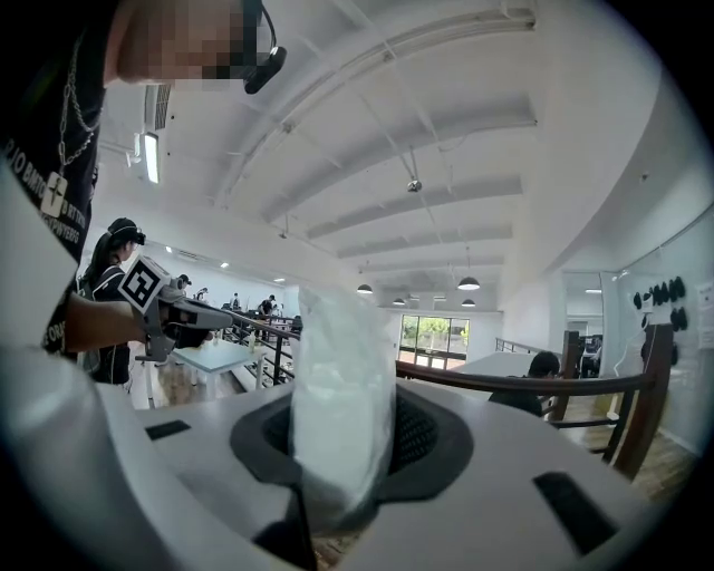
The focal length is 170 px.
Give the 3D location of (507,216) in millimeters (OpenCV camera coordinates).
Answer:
(3231, -1513, 2779)

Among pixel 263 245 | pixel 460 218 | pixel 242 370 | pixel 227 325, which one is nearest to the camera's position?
pixel 227 325

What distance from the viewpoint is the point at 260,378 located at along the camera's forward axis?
4.857 feet

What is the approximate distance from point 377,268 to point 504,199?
427.8 cm

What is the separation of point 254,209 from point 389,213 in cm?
321.4

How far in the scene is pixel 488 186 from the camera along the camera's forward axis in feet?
7.449

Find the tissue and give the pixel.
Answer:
[334, 358]

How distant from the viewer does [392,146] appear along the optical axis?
1922 mm

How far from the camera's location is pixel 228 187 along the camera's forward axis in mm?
2413

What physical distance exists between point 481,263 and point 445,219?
2.202 meters

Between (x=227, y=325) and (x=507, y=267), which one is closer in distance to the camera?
(x=227, y=325)

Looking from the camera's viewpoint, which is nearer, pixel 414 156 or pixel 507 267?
pixel 414 156

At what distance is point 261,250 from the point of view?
4120 millimetres

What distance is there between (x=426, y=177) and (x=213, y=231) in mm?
4778

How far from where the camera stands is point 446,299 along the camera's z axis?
19.759 ft

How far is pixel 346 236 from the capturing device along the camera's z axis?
474.2cm

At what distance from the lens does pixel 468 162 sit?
1.916 meters

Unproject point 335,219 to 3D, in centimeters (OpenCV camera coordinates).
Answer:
(-56.1, -170.2, 404.5)
